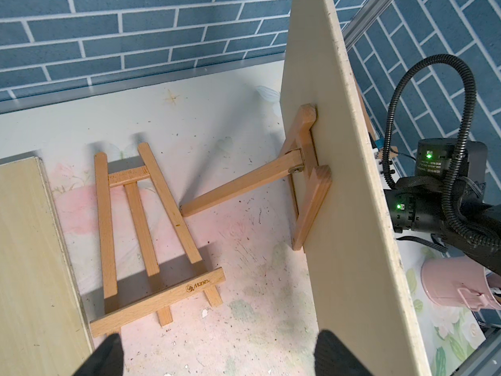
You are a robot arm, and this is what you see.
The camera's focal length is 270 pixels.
Measured at the fingertips, my distance to the propped easel at (157, 303) is 31.6 centimetres.
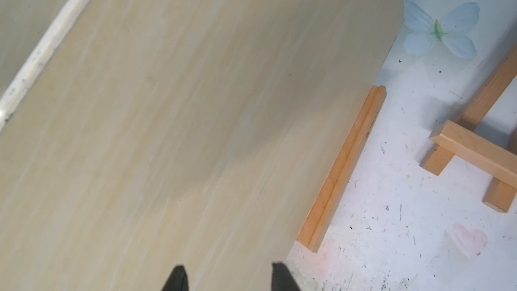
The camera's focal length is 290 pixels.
Measured at the fingertips, my distance to the small easel at (461, 143) is 35.1 centimetres.
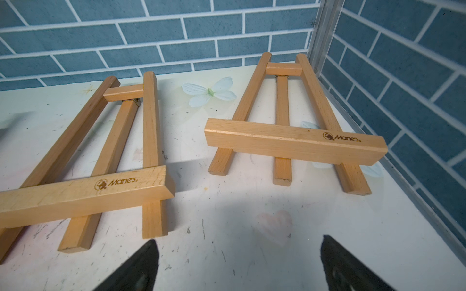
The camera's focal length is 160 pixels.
Measured at the fingertips, my distance to the corner easel at (347, 149) is 14.9 centimetres.
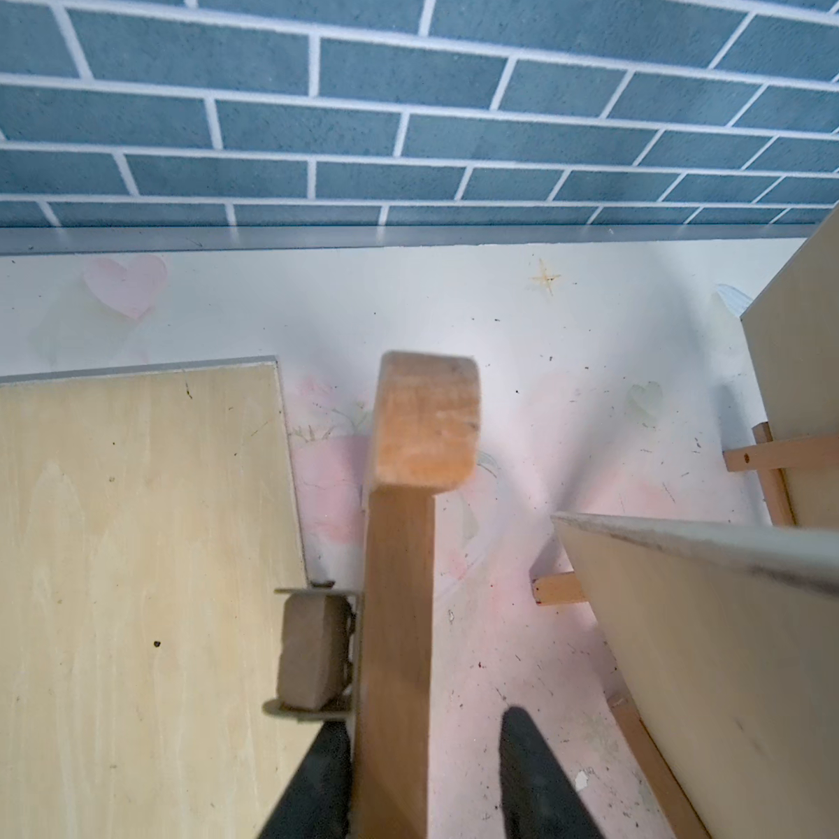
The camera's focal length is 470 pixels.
Measured at the fingertips, my distance to the plywood board at (33, 549) is 29.3 centimetres.
